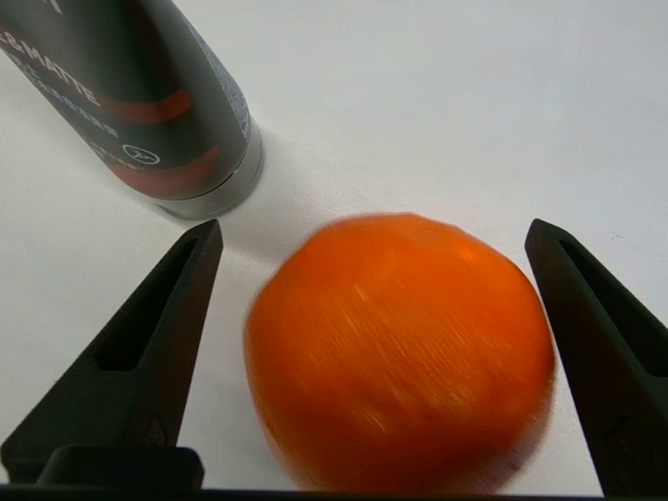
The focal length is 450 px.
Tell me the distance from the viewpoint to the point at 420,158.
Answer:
Roughly 182 mm.
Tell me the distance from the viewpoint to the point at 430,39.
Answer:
Roughly 196 mm.
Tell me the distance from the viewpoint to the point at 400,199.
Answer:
Roughly 178 mm.
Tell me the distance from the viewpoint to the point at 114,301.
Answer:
Roughly 172 mm.
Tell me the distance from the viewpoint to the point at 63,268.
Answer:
Roughly 176 mm.
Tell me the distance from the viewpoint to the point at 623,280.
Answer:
Roughly 168 mm.
